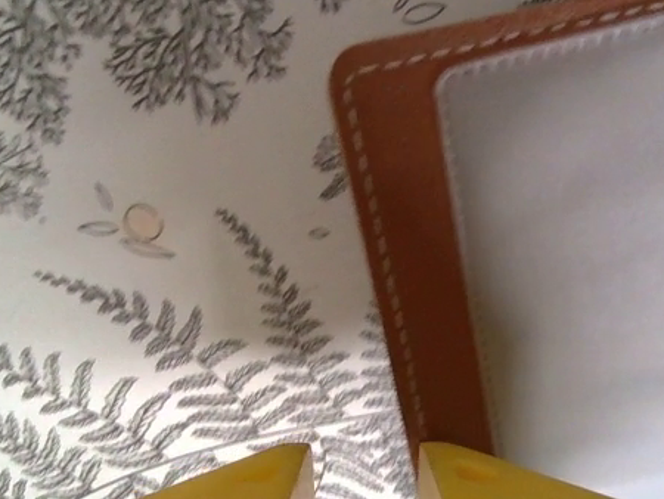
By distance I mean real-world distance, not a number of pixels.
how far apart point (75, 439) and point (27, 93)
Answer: 3.1 inches
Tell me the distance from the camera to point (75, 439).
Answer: 5.3 inches
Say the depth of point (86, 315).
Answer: 4.7 inches
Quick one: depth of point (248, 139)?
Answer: 3.9 inches
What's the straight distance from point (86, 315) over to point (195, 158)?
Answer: 1.7 inches
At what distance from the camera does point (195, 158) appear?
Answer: 4.0 inches
